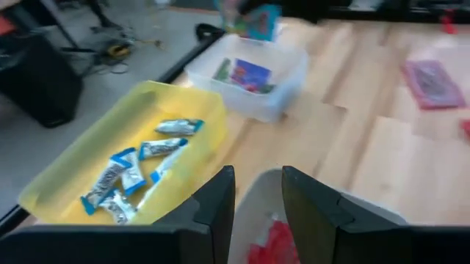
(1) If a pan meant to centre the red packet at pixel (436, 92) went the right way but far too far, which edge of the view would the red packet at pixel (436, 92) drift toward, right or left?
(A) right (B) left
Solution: B
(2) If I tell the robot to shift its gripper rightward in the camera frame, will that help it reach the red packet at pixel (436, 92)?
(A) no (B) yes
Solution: B
